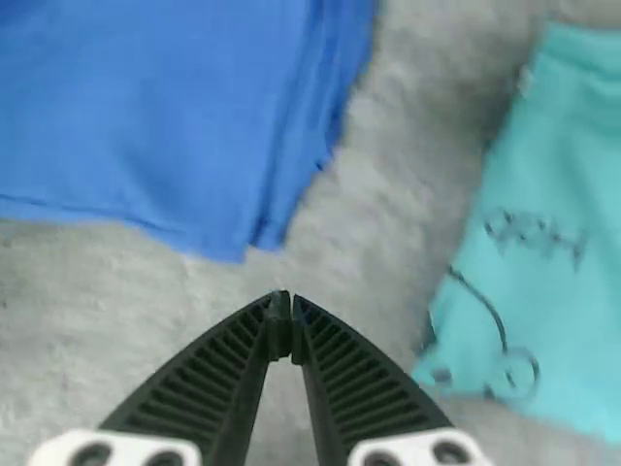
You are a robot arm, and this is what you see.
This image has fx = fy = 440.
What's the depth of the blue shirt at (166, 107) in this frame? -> 21.6 cm.
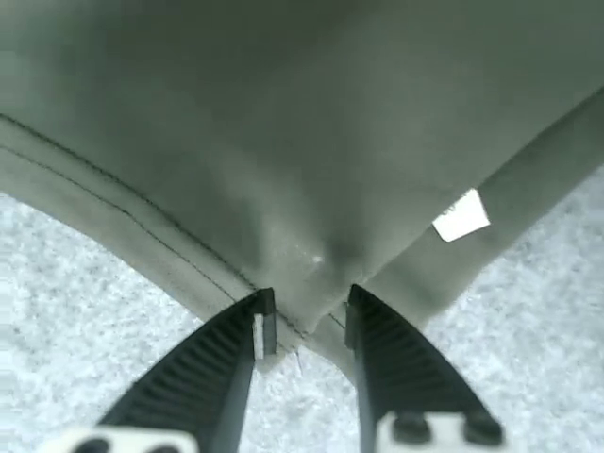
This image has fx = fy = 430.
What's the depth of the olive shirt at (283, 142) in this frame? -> 12.5 cm.
